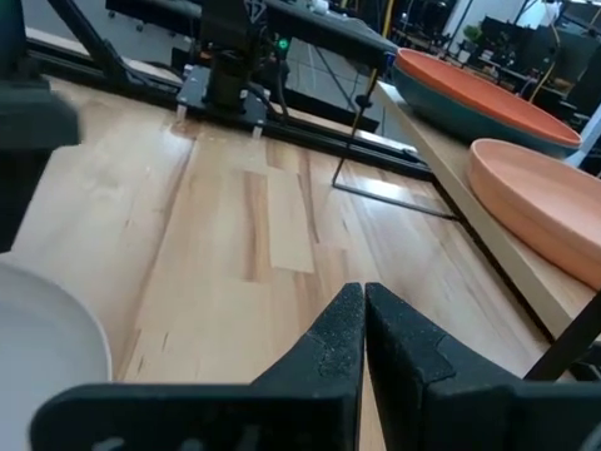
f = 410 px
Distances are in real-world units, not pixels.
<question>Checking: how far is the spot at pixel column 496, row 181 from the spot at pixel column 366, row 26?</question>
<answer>109.9 cm</answer>
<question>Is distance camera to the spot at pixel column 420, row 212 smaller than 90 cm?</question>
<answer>yes</answer>
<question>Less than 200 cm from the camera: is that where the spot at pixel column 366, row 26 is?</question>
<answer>yes</answer>
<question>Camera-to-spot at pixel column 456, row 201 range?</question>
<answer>25.8 cm</answer>
